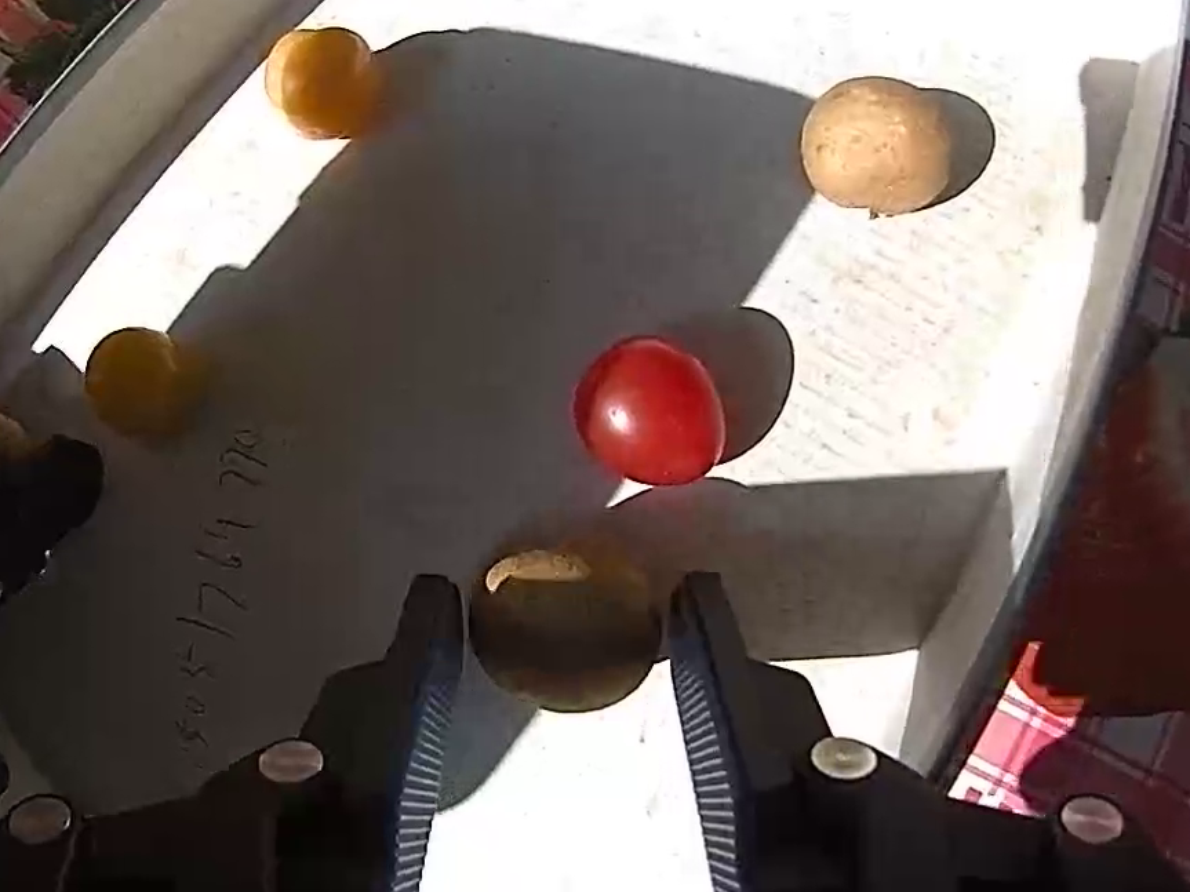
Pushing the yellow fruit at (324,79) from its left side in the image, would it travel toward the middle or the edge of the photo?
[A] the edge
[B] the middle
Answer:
B
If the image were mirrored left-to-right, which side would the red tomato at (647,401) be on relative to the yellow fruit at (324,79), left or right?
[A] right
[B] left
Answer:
B
